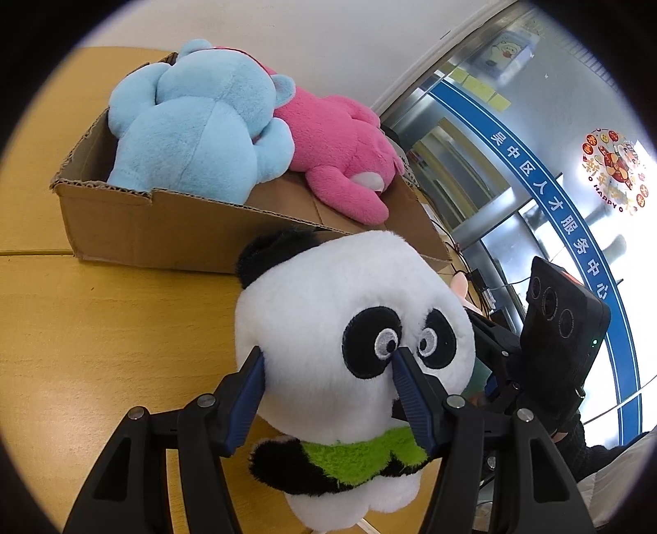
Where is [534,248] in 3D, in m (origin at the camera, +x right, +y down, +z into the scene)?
(0.642, -0.111, 0.597)

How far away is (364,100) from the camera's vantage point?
32.41 inches

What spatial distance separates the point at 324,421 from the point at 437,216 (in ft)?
2.80

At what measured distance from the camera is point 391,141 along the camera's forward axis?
789mm

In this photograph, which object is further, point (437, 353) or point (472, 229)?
point (472, 229)

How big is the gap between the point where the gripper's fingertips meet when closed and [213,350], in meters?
0.09

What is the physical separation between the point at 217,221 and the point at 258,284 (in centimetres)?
4.7

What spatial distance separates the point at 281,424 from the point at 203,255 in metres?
0.12

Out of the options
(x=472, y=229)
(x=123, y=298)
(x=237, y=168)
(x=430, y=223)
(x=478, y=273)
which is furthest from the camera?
(x=472, y=229)

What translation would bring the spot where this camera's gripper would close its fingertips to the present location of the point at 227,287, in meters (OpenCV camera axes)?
(-0.083, -0.031, 0.060)

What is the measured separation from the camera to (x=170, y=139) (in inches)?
4.54

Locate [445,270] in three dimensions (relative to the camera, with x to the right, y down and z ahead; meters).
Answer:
(0.273, -0.031, 0.556)

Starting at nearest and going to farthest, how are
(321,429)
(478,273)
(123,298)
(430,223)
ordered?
(321,429) < (123,298) < (430,223) < (478,273)

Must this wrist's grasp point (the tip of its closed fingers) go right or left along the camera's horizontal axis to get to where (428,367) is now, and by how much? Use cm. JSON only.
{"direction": "right", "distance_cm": 5.1}

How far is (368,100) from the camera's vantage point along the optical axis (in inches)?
32.69

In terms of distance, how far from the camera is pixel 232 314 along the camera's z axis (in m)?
0.18

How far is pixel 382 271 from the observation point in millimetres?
121

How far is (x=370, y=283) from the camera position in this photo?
0.12m

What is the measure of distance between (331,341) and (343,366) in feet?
0.04

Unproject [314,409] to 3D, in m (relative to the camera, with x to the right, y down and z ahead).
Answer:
(-0.008, 0.058, 0.106)

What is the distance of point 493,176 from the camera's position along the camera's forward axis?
2.206 ft

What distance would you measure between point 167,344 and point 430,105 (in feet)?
3.81

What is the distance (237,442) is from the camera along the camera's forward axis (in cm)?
6.4

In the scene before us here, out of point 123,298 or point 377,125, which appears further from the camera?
point 377,125

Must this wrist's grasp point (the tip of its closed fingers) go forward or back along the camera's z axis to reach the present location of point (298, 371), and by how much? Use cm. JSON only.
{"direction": "back", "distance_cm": 2.7}

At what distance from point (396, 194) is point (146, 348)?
0.43m
